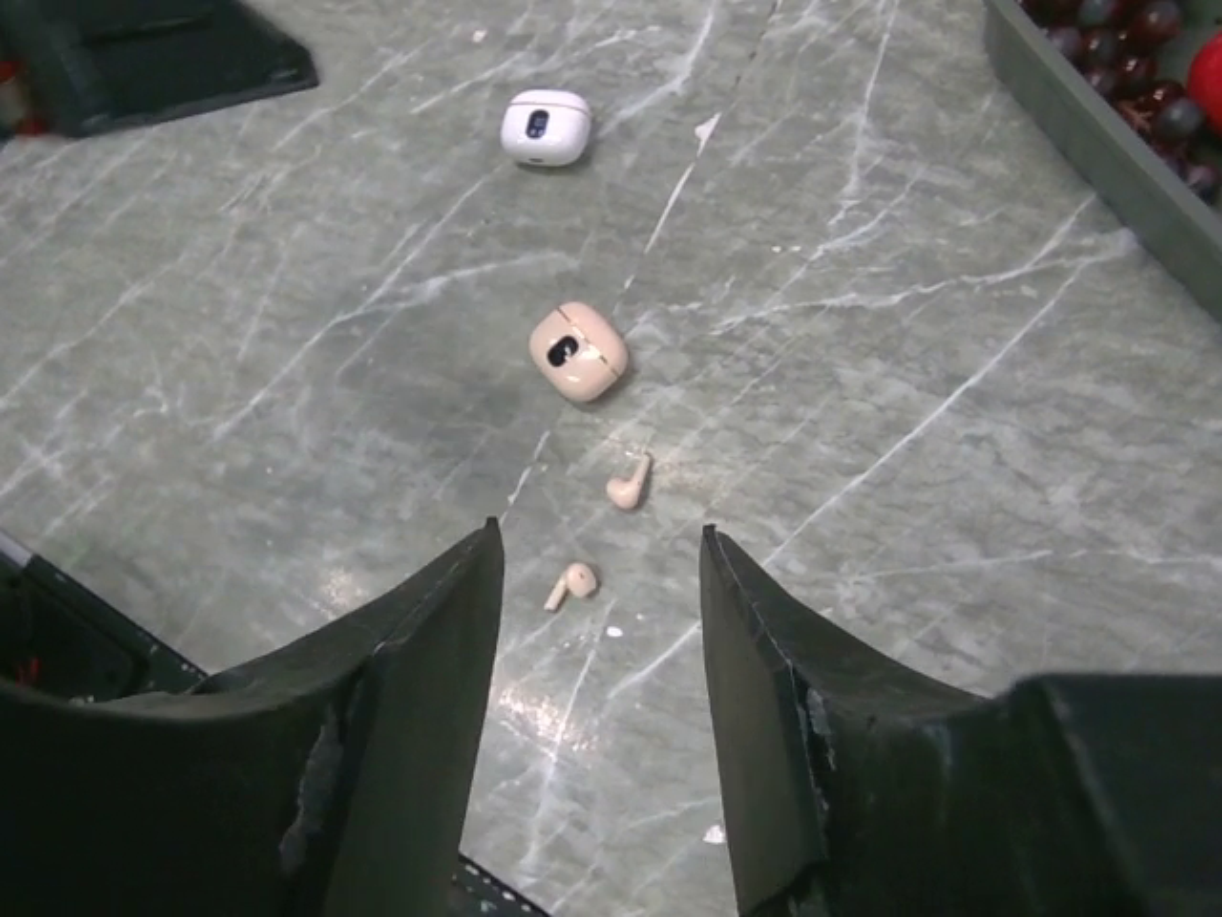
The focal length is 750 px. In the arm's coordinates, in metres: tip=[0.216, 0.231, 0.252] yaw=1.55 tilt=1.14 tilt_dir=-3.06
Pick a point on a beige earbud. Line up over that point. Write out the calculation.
Beige earbud: at (579, 581)
Spot straight below the gripper: (730, 610)
Gap right in the picture: about -0.075 m
Gap up in the picture: about 0.014 m
Picture right, in the arm's axes = (cos(yaw), sin(yaw)) = (cos(1.55), sin(1.55)) = (0.021, 1.000)
Picture up, in the arm's axes = (-sin(yaw), cos(yaw)) = (-1.000, 0.021)
Move = gap right * picture right + gap up * picture up = -0.075 * (0.021, 1.000) + 0.014 * (-1.000, 0.021) = (-0.016, -0.075) m
New position = tip + move = (0.216, 0.231) + (-0.016, -0.075) = (0.200, 0.156) m
Length of the move = sqrt((-0.016)^2 + (-0.075)^2) = 0.077 m
Lined up before moving (within 0.02 m)? 0.077 >= 0.02, so no
